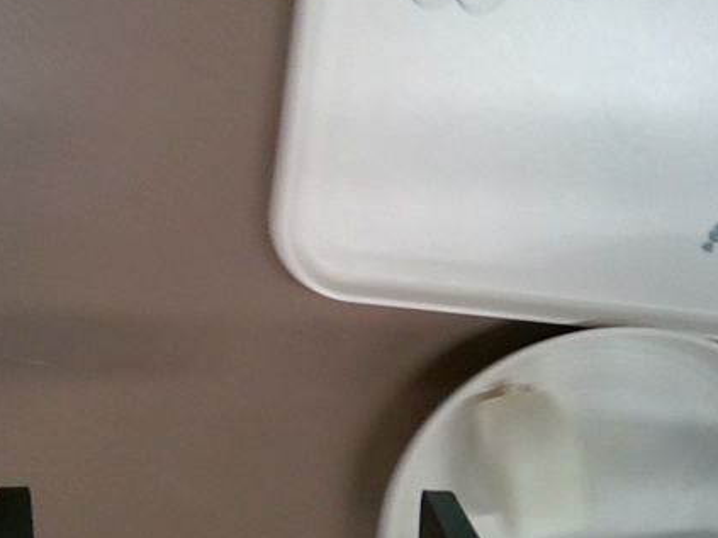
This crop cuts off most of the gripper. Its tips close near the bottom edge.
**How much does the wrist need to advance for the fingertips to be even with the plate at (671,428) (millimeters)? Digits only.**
137

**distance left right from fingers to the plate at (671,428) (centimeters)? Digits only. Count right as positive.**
+20

